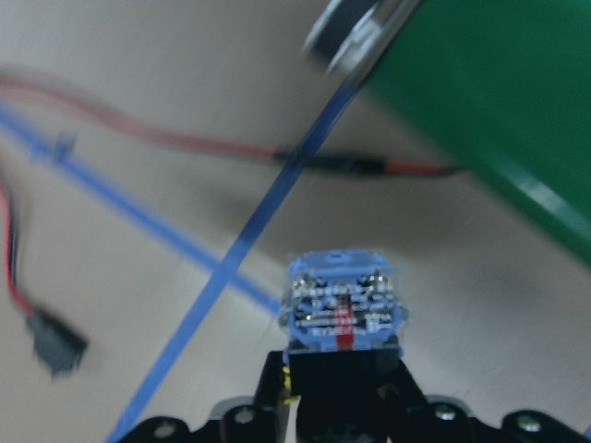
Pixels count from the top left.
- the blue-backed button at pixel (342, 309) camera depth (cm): 13.8
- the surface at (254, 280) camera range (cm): 25.1
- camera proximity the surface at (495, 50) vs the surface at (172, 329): surface at (495, 50)
